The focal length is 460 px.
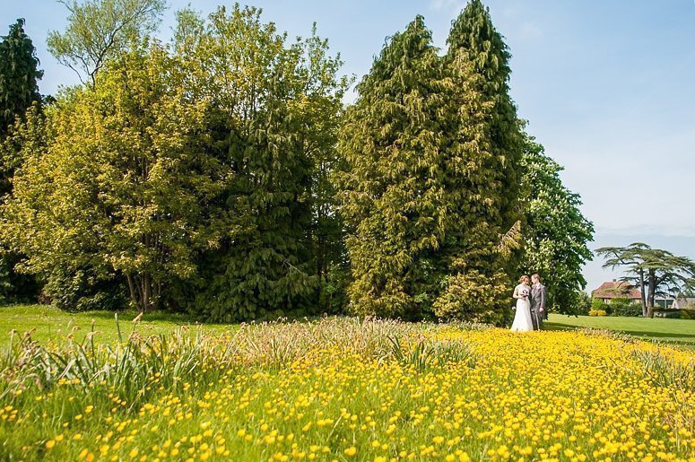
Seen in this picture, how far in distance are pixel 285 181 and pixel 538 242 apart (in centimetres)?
1233

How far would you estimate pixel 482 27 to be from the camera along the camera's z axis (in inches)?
702

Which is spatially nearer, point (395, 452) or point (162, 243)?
point (395, 452)

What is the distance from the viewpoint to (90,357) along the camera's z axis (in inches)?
199

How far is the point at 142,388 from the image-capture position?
4.55m

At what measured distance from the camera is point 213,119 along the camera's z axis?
57.5 ft

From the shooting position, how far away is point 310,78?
20791 mm

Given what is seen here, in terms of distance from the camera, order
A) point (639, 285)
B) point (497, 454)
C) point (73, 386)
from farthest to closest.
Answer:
1. point (639, 285)
2. point (73, 386)
3. point (497, 454)

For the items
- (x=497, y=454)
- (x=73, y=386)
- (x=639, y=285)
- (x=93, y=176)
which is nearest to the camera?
(x=497, y=454)

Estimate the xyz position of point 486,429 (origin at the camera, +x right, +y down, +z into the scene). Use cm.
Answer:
(121, 173, 399)

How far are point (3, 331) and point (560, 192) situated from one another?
21898 mm

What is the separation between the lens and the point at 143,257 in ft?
51.2

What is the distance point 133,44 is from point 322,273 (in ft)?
38.2

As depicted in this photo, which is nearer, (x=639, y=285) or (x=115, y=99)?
(x=115, y=99)

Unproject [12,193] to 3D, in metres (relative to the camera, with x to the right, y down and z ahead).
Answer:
(-15.00, -1.68, 20.39)

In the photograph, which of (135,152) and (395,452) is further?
(135,152)

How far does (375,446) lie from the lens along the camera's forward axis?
339 cm

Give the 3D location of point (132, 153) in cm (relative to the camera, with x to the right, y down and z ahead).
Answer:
(-786, -282, 1669)

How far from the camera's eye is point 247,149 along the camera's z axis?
1670cm

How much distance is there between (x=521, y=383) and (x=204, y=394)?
3784mm

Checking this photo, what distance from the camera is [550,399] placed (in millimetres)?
4829

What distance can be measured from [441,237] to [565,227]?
904cm

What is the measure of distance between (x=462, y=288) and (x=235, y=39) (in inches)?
515
